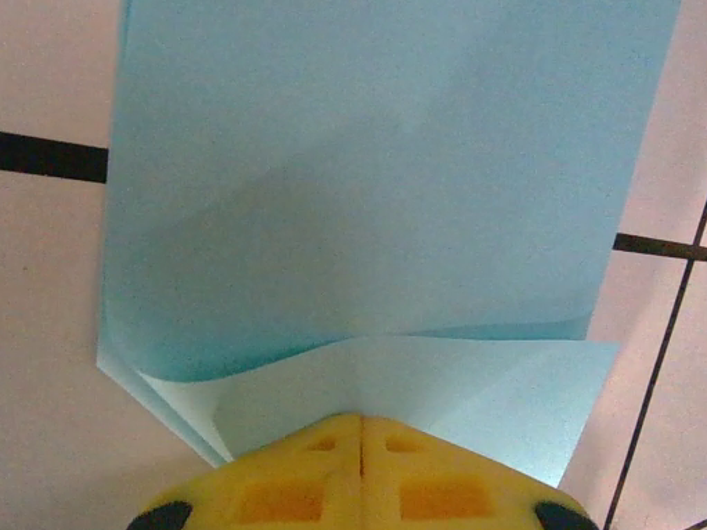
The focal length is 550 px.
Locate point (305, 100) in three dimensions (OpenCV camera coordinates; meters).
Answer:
(-0.007, -0.022, 0.073)

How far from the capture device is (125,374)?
7.0 centimetres

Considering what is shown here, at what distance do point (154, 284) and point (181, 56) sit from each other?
0.03 metres

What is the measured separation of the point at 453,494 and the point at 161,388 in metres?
0.04

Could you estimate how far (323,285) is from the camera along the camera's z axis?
0.08 m

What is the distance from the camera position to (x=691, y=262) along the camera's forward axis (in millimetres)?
147

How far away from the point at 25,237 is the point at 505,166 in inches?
2.99

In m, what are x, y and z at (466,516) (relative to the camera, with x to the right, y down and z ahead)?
(0.015, 0.032, 0.071)

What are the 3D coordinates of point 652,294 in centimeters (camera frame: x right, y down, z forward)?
(7.6, 0.7, 14.1)

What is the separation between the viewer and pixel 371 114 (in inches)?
3.13

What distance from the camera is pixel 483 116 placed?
9.2cm

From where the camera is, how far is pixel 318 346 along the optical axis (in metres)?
0.09

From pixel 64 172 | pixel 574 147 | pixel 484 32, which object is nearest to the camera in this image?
pixel 64 172

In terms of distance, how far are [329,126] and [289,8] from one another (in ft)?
0.05

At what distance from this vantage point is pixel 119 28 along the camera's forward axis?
59mm

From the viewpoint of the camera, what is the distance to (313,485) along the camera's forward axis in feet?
0.23

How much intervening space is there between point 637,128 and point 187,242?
0.324 feet

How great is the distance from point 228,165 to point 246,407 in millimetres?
35

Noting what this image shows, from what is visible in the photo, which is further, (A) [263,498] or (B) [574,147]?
(B) [574,147]

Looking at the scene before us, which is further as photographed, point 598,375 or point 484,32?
point 598,375

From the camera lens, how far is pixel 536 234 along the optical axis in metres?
0.11

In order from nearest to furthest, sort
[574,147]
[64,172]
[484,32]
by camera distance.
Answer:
[64,172] < [484,32] < [574,147]
